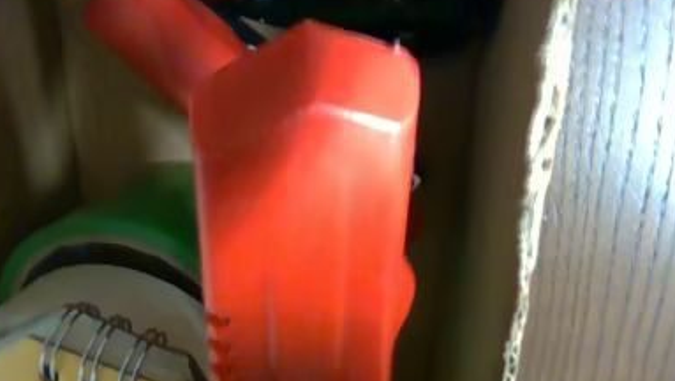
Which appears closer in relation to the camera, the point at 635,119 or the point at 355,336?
the point at 355,336

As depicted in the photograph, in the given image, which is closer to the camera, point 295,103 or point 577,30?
point 295,103

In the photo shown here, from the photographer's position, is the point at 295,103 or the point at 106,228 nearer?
the point at 295,103

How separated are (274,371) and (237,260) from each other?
16 mm

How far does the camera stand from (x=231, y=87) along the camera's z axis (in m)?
0.070

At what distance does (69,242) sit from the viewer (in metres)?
0.148

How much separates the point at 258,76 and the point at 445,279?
0.127 m

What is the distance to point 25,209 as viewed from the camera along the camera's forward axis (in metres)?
0.175

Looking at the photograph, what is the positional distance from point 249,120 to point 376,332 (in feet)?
0.103

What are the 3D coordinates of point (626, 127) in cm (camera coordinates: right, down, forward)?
(7.8, -1.6, 16.2)

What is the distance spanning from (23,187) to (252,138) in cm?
13.8

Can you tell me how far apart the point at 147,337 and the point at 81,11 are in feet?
0.380

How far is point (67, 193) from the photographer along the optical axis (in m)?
0.194

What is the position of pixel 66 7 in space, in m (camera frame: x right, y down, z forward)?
(-0.087, -0.058, 0.181)

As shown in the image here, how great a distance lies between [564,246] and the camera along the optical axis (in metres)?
0.176

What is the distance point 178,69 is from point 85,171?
0.074 meters

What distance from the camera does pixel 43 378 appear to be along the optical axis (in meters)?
0.111

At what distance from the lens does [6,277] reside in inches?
6.13

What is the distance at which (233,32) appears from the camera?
6.04 inches

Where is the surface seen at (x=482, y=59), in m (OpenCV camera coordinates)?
(0.038, -0.035, 0.160)

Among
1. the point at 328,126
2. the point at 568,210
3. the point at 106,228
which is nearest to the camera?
the point at 328,126

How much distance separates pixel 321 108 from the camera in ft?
0.218

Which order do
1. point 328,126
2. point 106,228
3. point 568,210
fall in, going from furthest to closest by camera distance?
point 568,210 → point 106,228 → point 328,126
